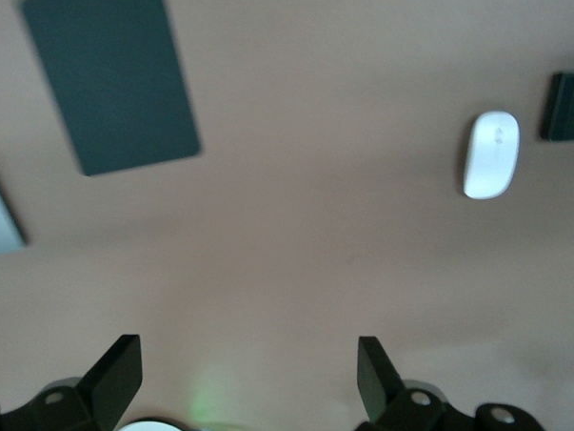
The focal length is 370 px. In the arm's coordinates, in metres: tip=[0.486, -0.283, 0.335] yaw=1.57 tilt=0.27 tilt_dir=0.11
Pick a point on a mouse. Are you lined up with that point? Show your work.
Mouse: at (490, 154)
Going straight down, the gripper lands at: (256, 172)
Gap right in the picture ≈ 0.293 m
Gap up in the picture ≈ 0.023 m
Picture right, in the arm's axes = (cos(yaw), sin(yaw)) = (cos(1.57), sin(1.57)) = (0.001, 1.000)
Picture up, in the arm's axes = (-sin(yaw), cos(yaw)) = (-1.000, 0.001)
Move = gap right × picture right + gap up × picture up = 0.293 × (0.001, 1.000) + 0.023 × (-1.000, 0.001) = (-0.023, 0.293) m
Target = tip + move = (0.486, -0.283) + (-0.023, 0.293) = (0.463, 0.010) m
Distance to move = √((-0.023)² + 0.293²) = 0.294 m
Lined up (within 0.02 m)? 0.294 ≥ 0.02, so no
